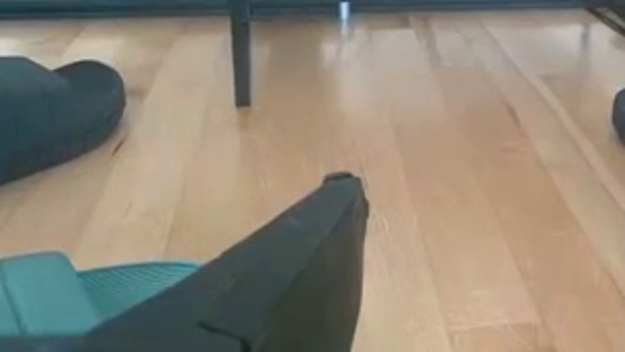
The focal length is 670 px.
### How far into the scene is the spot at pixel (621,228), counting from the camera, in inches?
14.7 inches

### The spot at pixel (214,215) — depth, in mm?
413 millimeters

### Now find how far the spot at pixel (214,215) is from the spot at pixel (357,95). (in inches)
7.2 inches

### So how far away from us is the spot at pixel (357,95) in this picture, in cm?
54.5 centimeters

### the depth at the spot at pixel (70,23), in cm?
71.4 centimeters

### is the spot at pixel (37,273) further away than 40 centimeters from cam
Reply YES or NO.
NO

